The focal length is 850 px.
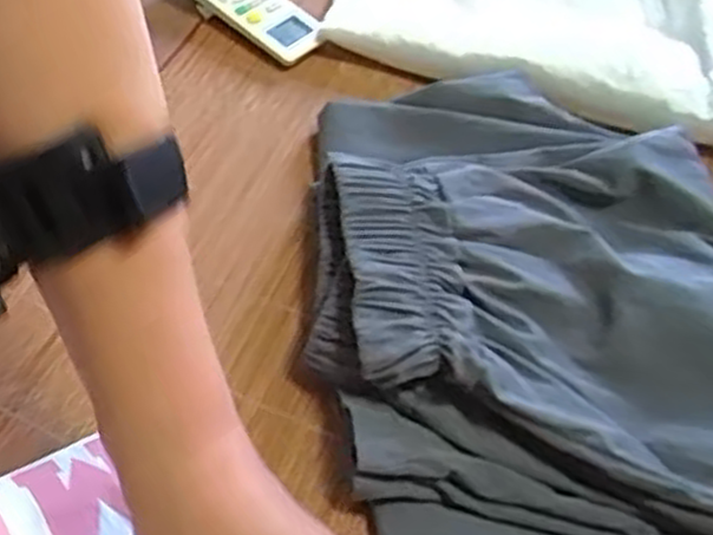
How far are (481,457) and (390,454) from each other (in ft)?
0.131

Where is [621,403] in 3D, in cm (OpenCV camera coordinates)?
(11.3, 6.0, 42.6)

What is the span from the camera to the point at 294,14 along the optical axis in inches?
23.47

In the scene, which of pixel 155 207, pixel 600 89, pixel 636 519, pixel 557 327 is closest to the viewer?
pixel 155 207

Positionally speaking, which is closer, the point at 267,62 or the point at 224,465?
the point at 224,465

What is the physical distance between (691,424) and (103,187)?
11.63 inches

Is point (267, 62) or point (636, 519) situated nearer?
point (636, 519)

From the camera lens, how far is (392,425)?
39.2 centimetres

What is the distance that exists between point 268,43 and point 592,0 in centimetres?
21.4

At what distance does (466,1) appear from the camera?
613 millimetres

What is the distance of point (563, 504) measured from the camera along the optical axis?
38.9 centimetres

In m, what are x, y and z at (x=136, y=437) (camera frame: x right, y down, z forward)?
(-0.067, 0.052, 0.252)

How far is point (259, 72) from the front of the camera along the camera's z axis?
1.898 ft

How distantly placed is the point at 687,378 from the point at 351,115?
0.221 meters

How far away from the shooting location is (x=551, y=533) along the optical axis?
0.386 m

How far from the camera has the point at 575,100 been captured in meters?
0.563

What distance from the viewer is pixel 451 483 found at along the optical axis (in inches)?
14.99

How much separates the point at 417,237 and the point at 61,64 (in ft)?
0.775

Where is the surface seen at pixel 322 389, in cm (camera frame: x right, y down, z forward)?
(-1.8, 5.7, 41.1)

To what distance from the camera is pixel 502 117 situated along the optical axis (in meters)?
0.541

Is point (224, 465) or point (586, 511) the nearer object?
point (224, 465)

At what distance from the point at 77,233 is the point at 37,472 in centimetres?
13.3

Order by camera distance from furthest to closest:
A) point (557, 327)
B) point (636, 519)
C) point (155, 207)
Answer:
point (557, 327)
point (636, 519)
point (155, 207)
